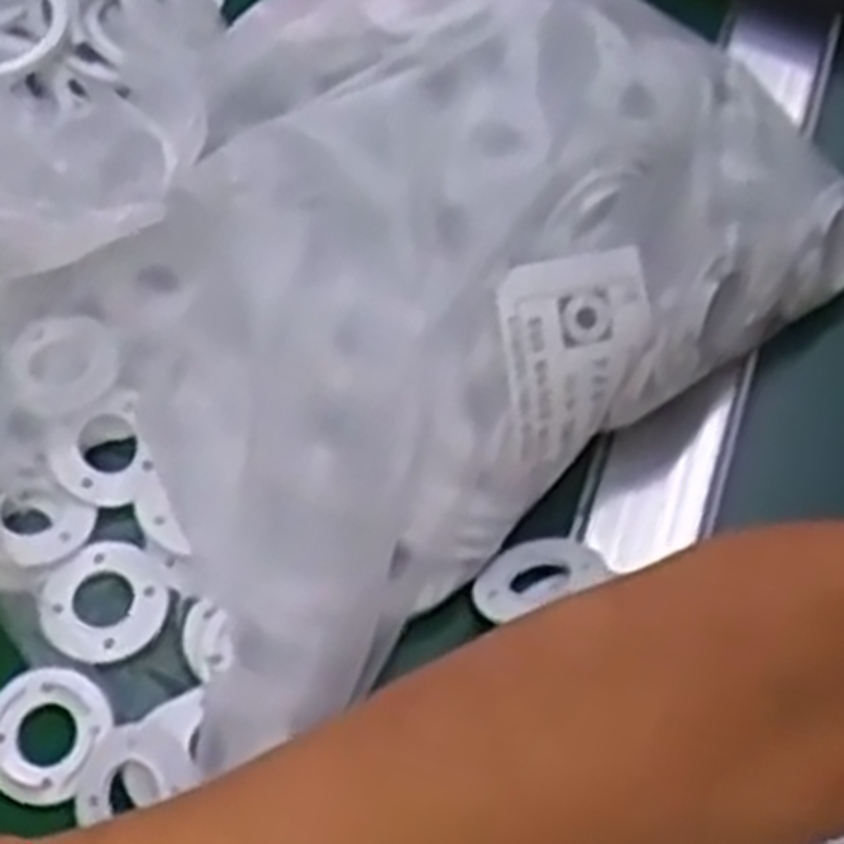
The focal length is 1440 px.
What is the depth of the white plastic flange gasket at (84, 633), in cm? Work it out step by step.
Edges: (37, 601), (169, 601)
Physical size: about 4.6 cm
Size in the image = 169 - 37 = 132 px
Distance = focal length * physical size / size in the image = 1440 * 4.6 / 132 = 50.2 cm
